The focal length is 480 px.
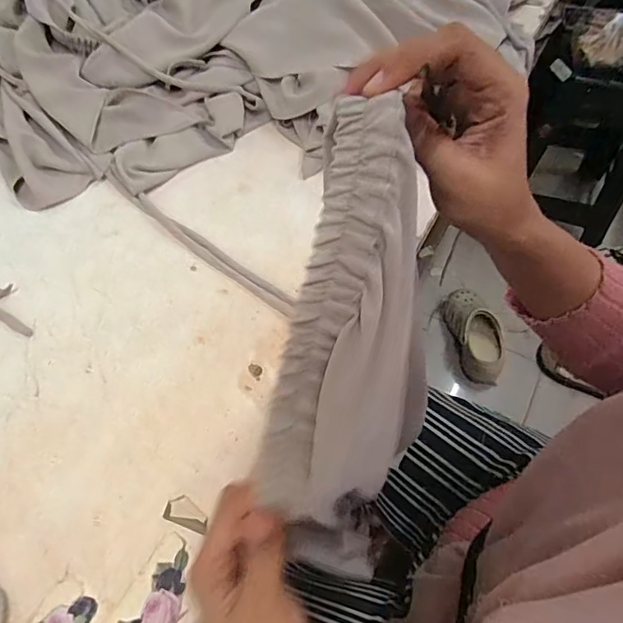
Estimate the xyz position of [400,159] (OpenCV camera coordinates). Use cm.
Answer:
(4.1, -6.9, 21.8)

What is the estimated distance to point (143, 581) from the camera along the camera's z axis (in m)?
0.355

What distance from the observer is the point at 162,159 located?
558 millimetres

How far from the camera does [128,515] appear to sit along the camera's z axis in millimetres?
379

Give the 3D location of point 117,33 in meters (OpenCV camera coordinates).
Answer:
(-0.235, -0.338, 0.583)

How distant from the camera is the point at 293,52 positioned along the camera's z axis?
58.3cm

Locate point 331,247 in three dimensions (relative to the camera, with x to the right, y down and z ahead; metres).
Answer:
(0.010, -0.030, 0.229)

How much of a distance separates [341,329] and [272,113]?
44.2cm

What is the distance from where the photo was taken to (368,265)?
8.83 inches

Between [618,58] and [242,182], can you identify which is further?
[618,58]

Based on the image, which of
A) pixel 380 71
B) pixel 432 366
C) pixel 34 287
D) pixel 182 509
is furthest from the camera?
pixel 432 366

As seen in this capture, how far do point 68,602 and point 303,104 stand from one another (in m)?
0.529

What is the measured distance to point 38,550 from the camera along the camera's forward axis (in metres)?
0.366

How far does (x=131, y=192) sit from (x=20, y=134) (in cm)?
16.0

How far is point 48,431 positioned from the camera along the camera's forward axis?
1.363 ft

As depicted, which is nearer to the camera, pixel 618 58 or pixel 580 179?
pixel 618 58

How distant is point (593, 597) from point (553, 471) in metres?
0.114

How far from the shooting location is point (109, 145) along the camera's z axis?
1.878 ft

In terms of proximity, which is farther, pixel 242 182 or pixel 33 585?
pixel 242 182

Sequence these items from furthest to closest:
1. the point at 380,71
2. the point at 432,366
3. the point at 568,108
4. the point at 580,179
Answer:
the point at 580,179 → the point at 432,366 → the point at 568,108 → the point at 380,71

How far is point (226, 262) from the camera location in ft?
1.628

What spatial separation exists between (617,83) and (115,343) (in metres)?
1.105

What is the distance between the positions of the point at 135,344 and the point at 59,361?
0.070m
